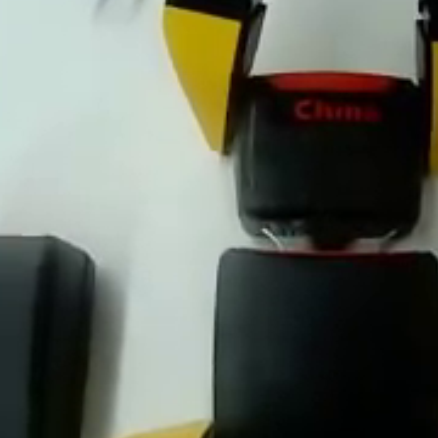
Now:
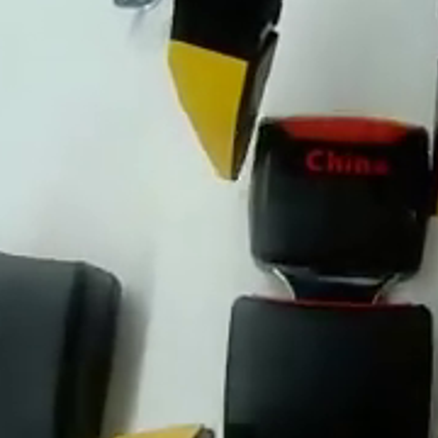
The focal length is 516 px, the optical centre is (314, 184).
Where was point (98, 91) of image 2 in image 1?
[66, 73]
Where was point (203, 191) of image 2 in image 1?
[179, 165]
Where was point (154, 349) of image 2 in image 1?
[135, 334]
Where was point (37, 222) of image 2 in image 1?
[6, 210]
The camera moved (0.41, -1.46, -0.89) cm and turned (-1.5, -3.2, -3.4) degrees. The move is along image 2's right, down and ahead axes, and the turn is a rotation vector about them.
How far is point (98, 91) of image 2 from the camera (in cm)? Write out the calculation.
In image 1: (66, 73)
Lens distortion: too large to triangulate
Depth ≈ 18.7 cm
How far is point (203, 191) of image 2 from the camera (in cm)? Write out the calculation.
In image 1: (179, 165)
Lens distortion: small
With the camera's turn undone = (179, 165) rotated by (1.5, 3.2, 3.4) degrees = (211, 145)
Disparity in y = 145 - 191 = -46 px
Pixels from centre = 145 - 184 = -39 px
Depth = (focal length × move down - pixels from centre × move ahead) / disparity = (516 × (-1.46) - (-39) × (-0.89)) / (-46) = (-753.36 - 34.71) / (-46) = -788.07 / (-46) = 17.1 cm
